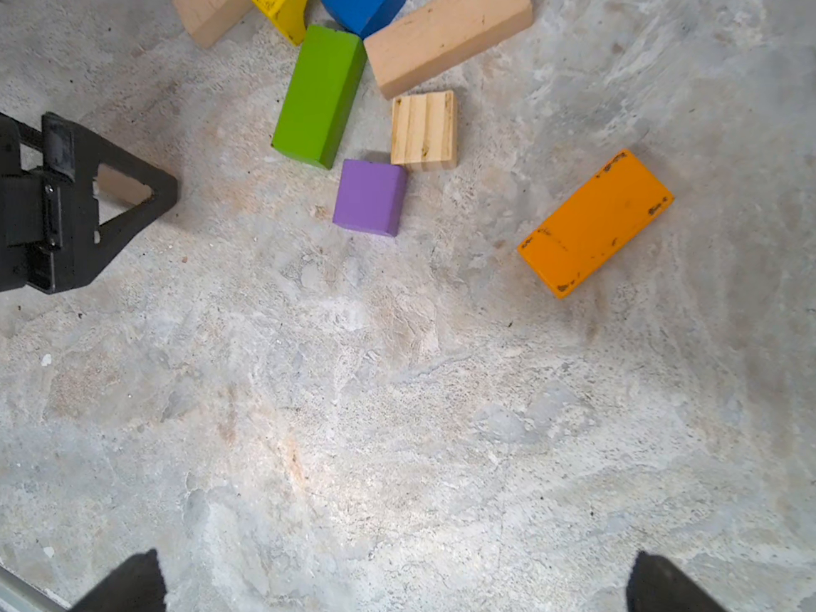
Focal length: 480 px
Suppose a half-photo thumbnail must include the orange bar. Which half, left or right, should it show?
right
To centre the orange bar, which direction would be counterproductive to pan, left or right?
left
